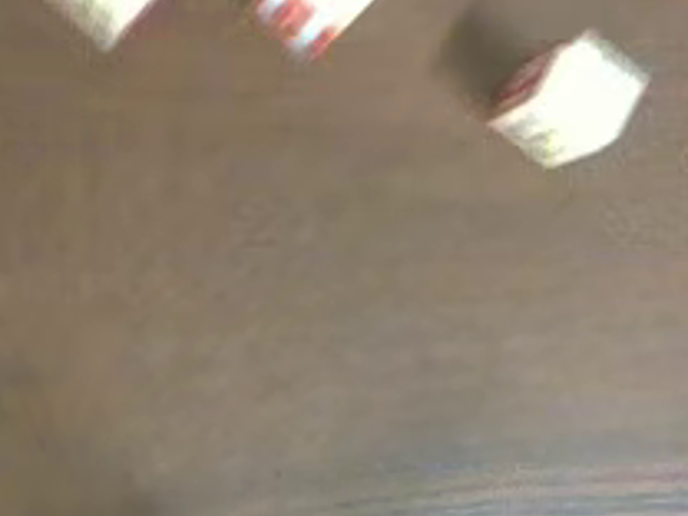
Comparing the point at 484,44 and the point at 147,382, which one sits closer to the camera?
the point at 147,382

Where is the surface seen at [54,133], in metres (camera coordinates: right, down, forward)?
(-0.096, -0.041, 0.346)

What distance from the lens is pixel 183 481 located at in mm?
347

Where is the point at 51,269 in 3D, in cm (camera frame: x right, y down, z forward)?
(-9.5, 0.4, 33.9)

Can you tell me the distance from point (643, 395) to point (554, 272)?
57 millimetres

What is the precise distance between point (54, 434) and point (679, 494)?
235mm

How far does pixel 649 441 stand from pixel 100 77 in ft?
0.793

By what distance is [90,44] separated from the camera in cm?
35.6

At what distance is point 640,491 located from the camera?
42.3 cm

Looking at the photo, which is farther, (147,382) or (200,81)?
(200,81)

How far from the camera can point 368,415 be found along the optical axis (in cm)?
38.0

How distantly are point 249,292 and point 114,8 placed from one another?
0.106m

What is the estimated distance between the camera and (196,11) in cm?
37.5

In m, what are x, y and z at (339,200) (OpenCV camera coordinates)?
(-0.004, -0.021, 0.388)

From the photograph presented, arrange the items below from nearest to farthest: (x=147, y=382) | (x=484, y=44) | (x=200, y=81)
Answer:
(x=147, y=382) < (x=200, y=81) < (x=484, y=44)

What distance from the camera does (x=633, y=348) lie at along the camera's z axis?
432mm

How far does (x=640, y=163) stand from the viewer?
17.63 inches

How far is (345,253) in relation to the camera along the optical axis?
38.6cm

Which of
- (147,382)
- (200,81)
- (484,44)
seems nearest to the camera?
(147,382)

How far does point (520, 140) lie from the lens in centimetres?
42.5

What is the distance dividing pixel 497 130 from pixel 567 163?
0.103 feet

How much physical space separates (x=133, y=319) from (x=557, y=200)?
172mm
